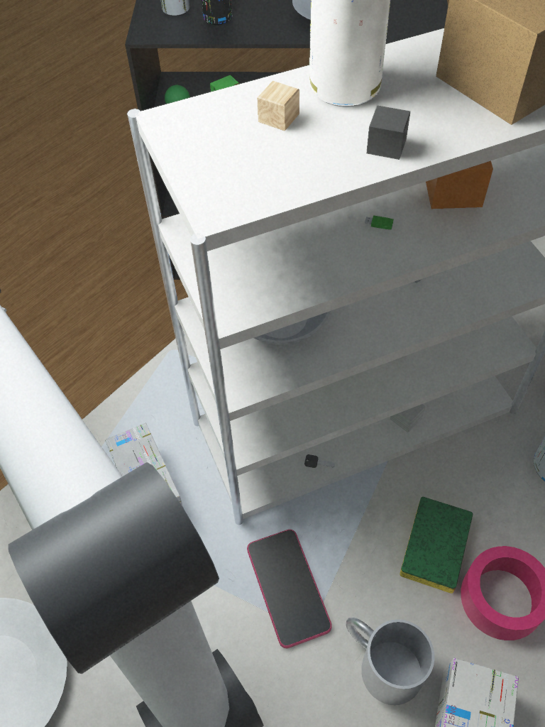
Prompt: Depth reading at pixel x=452, y=670? In centimeters, please. Leave out the unit.
Response: 86

Prompt: Pixel x=426, y=654 from the mug at x=394, y=659, distance? In centimeters, please. Leave out the unit.
Response: 7

Prompt: Camera-to-sponge at x=436, y=544 range? In centimeters, please. Leave out the unit.
Response: 100

